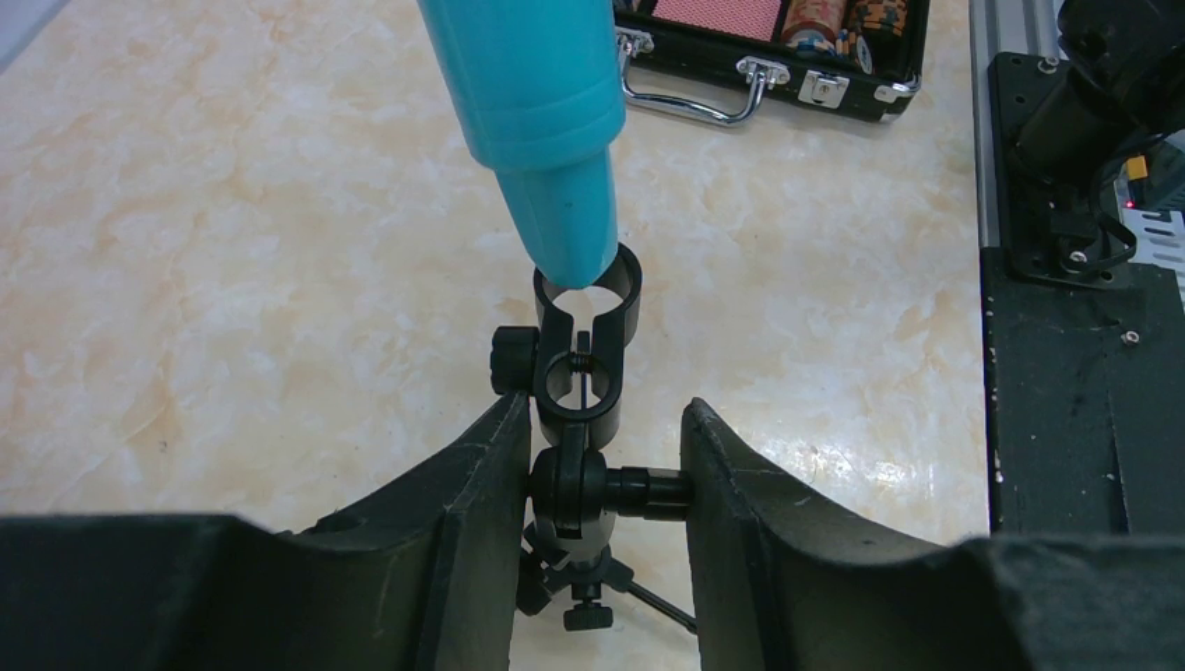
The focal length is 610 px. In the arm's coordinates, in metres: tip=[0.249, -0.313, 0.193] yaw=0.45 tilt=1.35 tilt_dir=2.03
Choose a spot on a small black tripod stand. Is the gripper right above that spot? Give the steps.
Small black tripod stand: at (586, 492)
Going straight down, the gripper lands at: (602, 414)
Error right in the image: about -0.003 m
Error up in the image: about -0.022 m
Image right, in the arm's axes = (cos(yaw), sin(yaw)) = (cos(0.45), sin(0.45)) = (0.900, 0.435)
Image up, in the arm's axes = (-sin(yaw), cos(yaw)) = (-0.435, 0.900)
Move = error right * image right + error up * image up = -0.003 * (0.900, 0.435) + (-0.022) * (-0.435, 0.900) = (0.007, -0.021) m
New position = tip + move = (0.249, -0.313) + (0.007, -0.021) = (0.256, -0.334) m
Length of the move = sqrt(0.007^2 + (-0.021)^2) = 0.022 m
Lined up (within 0.02 m)? 0.022 >= 0.02, so no
